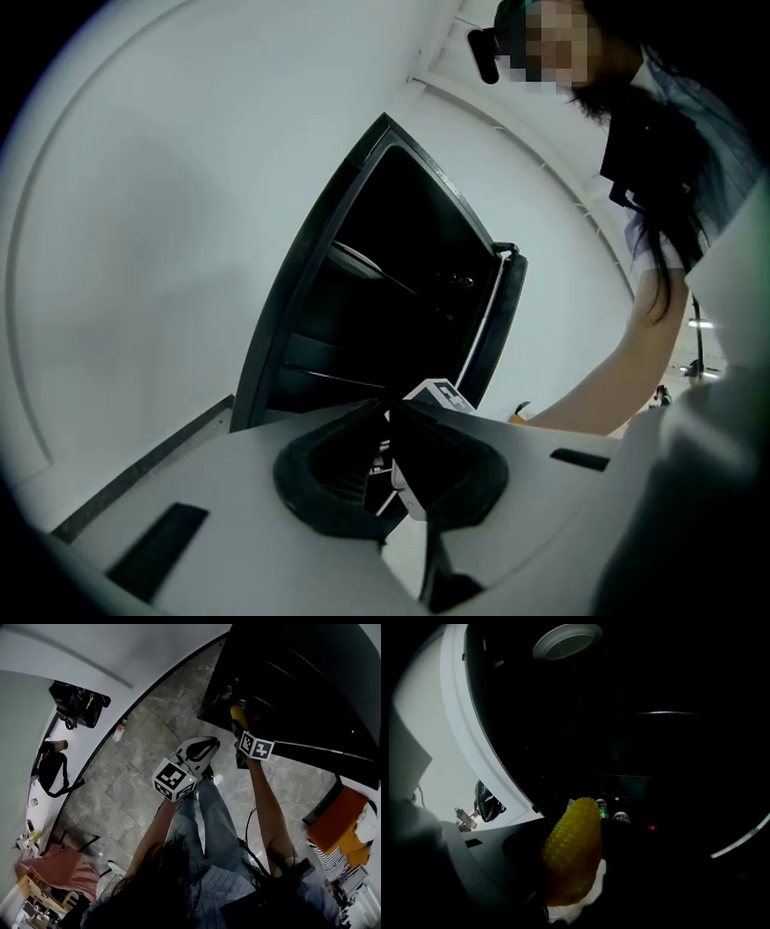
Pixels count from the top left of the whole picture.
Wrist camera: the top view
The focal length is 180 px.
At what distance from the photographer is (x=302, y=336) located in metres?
0.458

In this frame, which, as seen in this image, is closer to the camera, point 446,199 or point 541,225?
point 446,199

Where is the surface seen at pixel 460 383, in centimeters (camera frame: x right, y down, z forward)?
(16.3, 16.1, 35.6)

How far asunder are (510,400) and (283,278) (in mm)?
1455

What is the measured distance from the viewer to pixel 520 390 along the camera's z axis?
3.495 ft

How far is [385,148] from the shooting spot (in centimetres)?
18.5

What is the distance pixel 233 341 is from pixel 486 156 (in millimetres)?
1844

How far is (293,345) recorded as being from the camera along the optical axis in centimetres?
45.3

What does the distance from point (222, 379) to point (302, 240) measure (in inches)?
34.98

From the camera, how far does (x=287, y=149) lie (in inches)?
20.85

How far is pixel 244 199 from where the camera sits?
503 mm

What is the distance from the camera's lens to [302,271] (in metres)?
0.164

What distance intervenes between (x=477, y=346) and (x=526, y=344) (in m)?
1.066

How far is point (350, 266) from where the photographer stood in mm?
369

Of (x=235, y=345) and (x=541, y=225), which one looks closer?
(x=235, y=345)

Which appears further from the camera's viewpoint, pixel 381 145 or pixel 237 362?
pixel 237 362

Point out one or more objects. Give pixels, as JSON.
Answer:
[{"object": "fridge", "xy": [385, 313]}]

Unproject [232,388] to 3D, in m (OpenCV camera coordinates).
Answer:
(-0.708, 0.373, 0.658)
